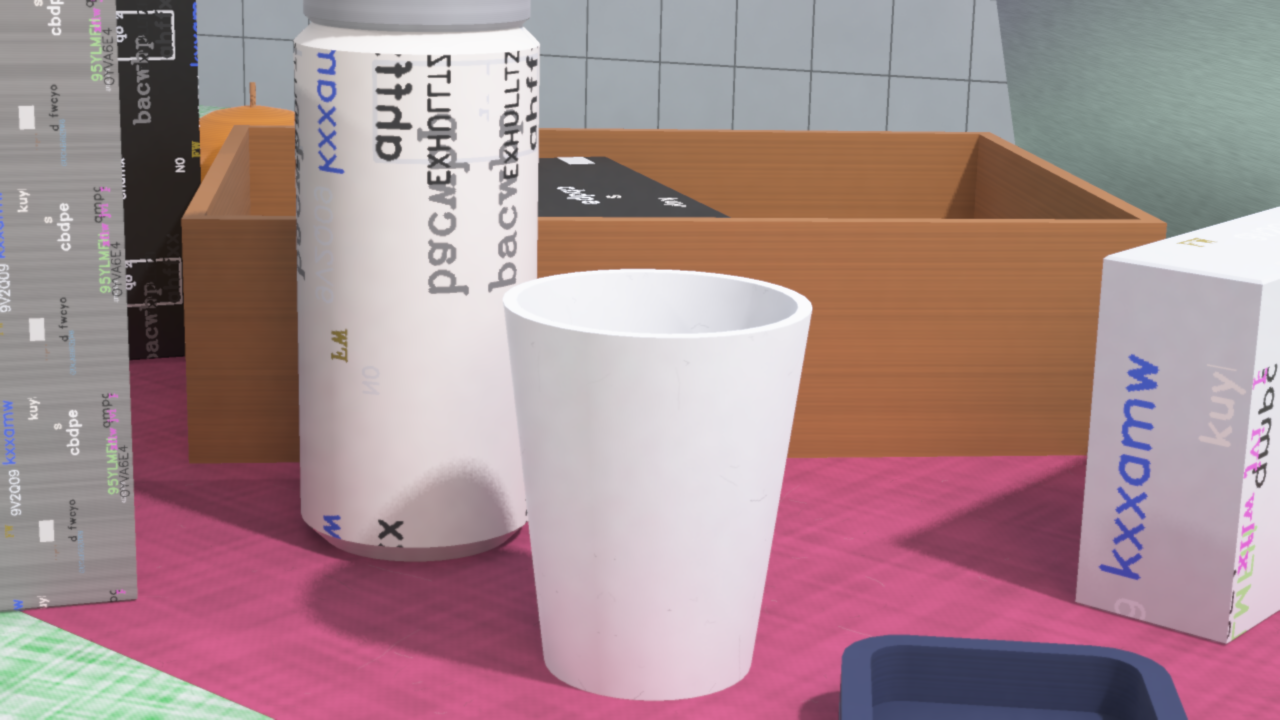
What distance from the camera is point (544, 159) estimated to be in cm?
77.9

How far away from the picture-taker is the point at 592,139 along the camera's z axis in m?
0.811

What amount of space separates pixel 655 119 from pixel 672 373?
90.3 cm

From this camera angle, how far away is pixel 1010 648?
455mm

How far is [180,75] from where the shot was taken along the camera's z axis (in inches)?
28.56

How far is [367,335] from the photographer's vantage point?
1.729 ft

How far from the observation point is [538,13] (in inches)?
52.43

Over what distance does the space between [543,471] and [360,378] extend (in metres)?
0.092

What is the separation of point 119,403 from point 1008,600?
22.8cm

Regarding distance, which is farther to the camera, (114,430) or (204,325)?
(204,325)

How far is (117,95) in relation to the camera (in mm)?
483

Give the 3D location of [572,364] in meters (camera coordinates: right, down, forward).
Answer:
(-0.014, 0.001, 0.440)

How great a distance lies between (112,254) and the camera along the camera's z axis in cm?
49.1

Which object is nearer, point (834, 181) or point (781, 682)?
point (781, 682)

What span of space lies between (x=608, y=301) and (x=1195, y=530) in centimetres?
15.3

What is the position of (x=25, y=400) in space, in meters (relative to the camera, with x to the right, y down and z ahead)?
(-0.146, 0.010, 0.493)

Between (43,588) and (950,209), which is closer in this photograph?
(43,588)

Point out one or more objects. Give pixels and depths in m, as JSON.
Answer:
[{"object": "cup", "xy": [652, 468], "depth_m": 0.442}]
